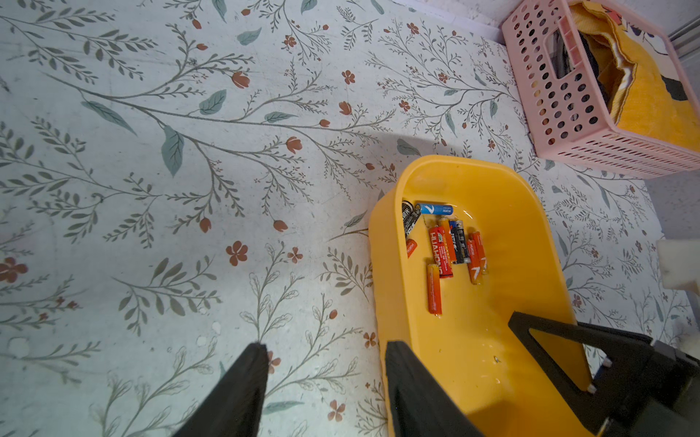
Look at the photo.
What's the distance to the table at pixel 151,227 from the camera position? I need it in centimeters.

I'd estimate 17 cm.

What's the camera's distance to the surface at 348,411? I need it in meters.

Close to 0.19 m.

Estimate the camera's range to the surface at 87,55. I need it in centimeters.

About 19 cm from the camera.

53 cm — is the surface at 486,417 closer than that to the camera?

yes

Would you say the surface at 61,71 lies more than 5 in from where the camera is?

yes

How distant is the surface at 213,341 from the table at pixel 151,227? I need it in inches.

roughly 3 in

